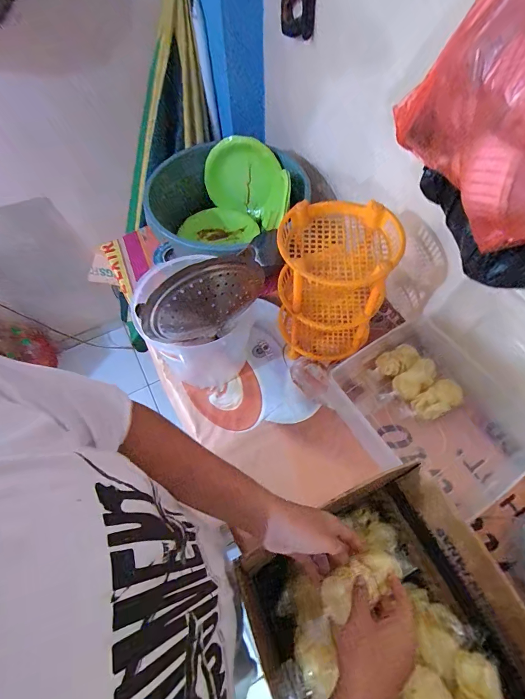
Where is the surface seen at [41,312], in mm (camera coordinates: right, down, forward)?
(-978, -164, 1510)

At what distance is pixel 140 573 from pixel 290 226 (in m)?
0.60

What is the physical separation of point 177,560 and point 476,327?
699 millimetres

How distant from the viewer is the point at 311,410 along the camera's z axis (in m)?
0.81

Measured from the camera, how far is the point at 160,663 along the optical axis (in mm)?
231

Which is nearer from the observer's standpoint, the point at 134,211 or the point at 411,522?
the point at 411,522

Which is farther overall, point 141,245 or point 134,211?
point 134,211

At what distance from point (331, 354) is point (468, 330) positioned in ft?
0.98

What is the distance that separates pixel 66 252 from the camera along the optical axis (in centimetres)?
137.4

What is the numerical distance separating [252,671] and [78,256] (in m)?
1.42

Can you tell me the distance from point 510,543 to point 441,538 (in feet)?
0.76

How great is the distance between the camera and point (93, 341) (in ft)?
5.62

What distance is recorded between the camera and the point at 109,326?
172.7 cm

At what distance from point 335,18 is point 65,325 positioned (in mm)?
1542

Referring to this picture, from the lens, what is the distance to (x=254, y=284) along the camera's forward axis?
0.59m

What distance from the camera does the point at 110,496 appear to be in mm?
256

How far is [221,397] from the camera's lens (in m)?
0.83

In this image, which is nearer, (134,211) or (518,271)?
(518,271)

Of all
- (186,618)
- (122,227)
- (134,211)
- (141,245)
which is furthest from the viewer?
(122,227)

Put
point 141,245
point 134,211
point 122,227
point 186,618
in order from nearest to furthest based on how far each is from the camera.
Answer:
point 186,618 < point 141,245 < point 134,211 < point 122,227

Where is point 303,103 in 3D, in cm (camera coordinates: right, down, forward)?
(12.3, -74.7, 103.5)

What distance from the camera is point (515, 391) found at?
0.70 meters

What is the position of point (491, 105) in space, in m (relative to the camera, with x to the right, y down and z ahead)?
(0.222, -0.237, 0.331)
